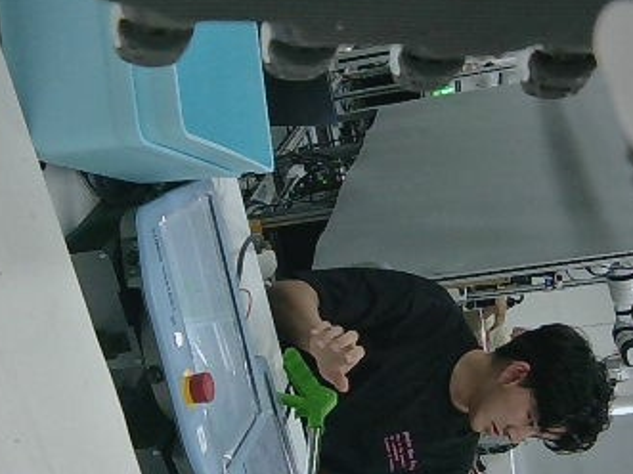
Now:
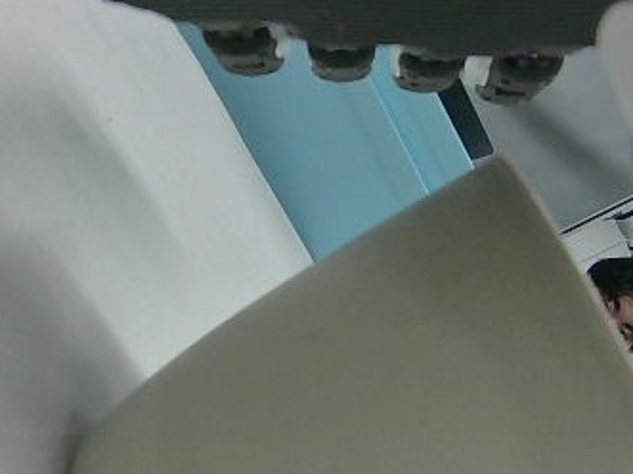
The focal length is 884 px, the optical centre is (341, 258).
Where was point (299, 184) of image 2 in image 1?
[36, 57]
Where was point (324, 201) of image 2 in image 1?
[52, 78]
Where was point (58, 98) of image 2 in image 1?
out of view
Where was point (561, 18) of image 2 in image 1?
on the gripper
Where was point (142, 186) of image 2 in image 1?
out of view
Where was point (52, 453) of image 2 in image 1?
out of view
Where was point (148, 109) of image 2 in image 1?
out of view
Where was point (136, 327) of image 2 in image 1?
out of view
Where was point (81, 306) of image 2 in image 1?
out of view
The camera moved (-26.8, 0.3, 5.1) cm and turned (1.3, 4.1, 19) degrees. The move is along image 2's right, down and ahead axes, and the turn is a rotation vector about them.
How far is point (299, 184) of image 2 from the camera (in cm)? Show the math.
In image 1: (36, 57)
Lens distortion: small
With the camera's turn undone = (36, 57) rotated by (-1.3, -4.1, -19) degrees = (-82, 195)
Shift in x = -82 - 299 = -381 px
Pixels from centre = -82 - 341 = -423 px
Depth = (focal length * move right - pixels from centre * move ahead) / shift = (884 * (-26.8) - (-423) * 5.1) / (-381) = (-23691.2 - (-2157.3)) / (-381) = -21533.9 / (-381) = 56.5 cm
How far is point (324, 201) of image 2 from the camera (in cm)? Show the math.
In image 1: (52, 78)
Lens distortion: small
With the camera's turn undone = (52, 78) rotated by (-1.3, -4.1, -19) degrees = (-59, 210)
Shift in x = -59 - 324 = -383 px
Pixels from centre = -59 - 341 = -400 px
Depth = (focal length * move right - pixels from centre * move ahead) / shift = (884 * (-26.8) - (-400) * 5.1) / (-383) = (-23691.2 - (-2040)) / (-383) = -21651.2 / (-383) = 56.5 cm
